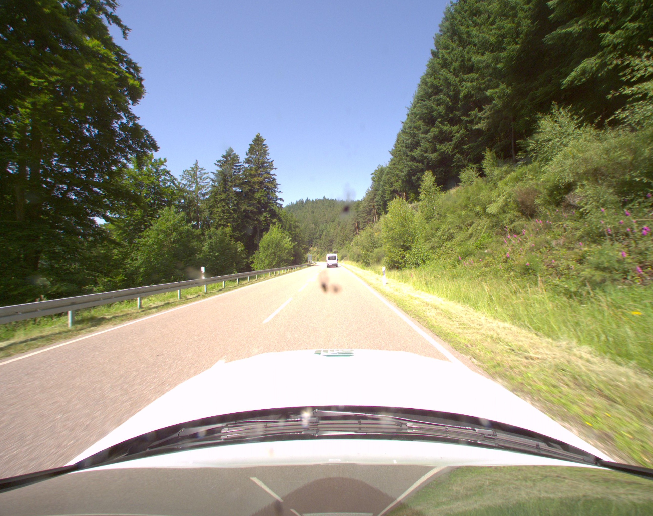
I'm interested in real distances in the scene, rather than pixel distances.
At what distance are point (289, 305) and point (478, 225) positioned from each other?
42.5 feet

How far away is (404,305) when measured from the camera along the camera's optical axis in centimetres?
796

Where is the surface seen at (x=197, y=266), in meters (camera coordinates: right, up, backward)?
(-10.62, -0.77, -19.38)

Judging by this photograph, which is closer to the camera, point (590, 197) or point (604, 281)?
point (604, 281)

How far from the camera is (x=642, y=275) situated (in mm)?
5211

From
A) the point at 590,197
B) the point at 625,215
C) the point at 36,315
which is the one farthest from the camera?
the point at 590,197

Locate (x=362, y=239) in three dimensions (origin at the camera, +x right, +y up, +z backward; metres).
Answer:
(4.82, 2.62, -37.48)

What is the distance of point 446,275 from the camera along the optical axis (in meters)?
12.8

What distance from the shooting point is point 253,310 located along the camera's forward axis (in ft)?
25.2

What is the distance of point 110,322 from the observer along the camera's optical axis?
20.7 ft

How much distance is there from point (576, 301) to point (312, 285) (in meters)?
11.0

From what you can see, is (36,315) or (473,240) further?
(473,240)

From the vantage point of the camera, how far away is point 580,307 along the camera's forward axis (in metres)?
5.16

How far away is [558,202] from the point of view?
396 inches

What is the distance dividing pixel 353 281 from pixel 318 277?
491 centimetres

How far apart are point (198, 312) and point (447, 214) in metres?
18.8

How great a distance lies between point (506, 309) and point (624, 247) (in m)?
3.24

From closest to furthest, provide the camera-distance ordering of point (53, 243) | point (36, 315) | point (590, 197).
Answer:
point (36, 315) → point (590, 197) → point (53, 243)

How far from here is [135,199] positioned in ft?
58.7

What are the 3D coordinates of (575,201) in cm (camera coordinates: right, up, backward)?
(900, 199, -902)

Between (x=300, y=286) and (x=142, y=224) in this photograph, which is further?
(x=142, y=224)

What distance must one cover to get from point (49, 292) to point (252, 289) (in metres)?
9.54

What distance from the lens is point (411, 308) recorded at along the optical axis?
736 cm
